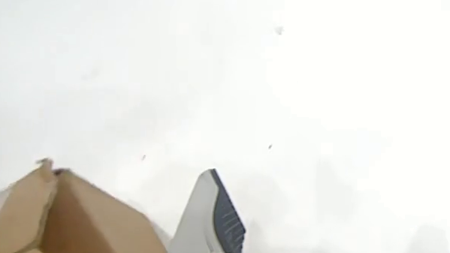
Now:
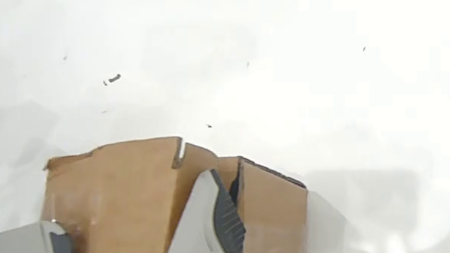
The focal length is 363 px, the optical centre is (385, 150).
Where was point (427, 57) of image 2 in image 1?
[331, 158]
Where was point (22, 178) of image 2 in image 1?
out of view
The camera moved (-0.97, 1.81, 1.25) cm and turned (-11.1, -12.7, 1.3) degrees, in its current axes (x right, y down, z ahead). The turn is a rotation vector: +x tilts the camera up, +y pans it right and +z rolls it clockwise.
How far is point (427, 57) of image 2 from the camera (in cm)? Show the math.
In image 1: (331, 158)
Lens distortion: small
Corrected for the turn = (331, 158) rotated by (11.1, 12.7, -1.3) degrees = (411, 87)
Parallax in y = 87 - 57 = 30 px
Pixels from centre = 87 - 150 = -63 px
Depth = (focal length * move down - pixels from centre * move ahead) / parallax = (363 * 1.81 - (-63) * 1.25) / 30 = (657.03 - (-78.75)) / 30 = 735.78 / 30 = 24.5 cm
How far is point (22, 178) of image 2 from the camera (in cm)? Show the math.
In image 1: out of view, so can't triangulate
Depth by eye: about 21.5 cm
